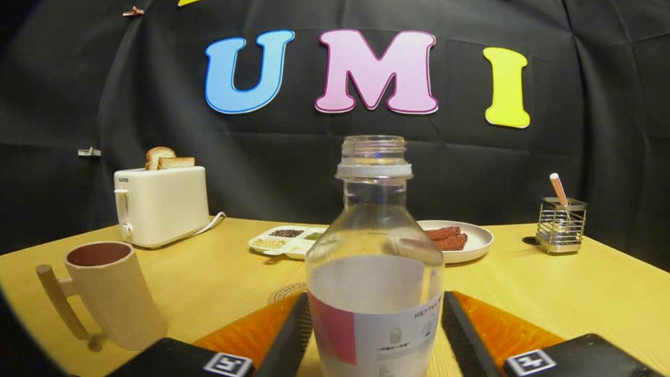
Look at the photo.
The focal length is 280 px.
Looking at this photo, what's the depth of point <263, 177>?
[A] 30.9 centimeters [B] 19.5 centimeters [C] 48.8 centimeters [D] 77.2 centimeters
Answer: D
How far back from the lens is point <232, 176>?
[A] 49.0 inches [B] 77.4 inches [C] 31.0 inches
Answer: C
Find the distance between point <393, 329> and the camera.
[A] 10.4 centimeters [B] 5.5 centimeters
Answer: A
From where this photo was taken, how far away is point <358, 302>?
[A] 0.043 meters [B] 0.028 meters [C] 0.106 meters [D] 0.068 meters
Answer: C
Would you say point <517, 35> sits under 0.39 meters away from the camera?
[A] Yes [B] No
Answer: B
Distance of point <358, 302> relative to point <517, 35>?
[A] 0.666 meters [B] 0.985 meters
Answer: B
